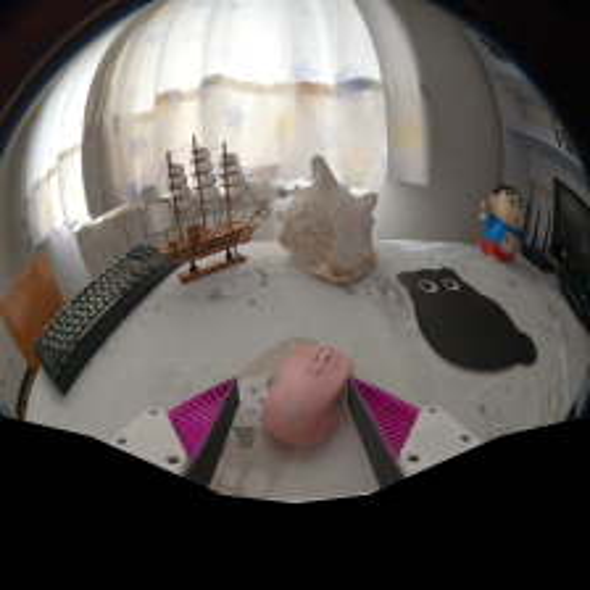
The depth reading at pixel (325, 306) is 31.3 cm.
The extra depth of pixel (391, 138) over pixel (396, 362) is 31.9 cm.
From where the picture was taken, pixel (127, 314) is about 29.0 cm away.
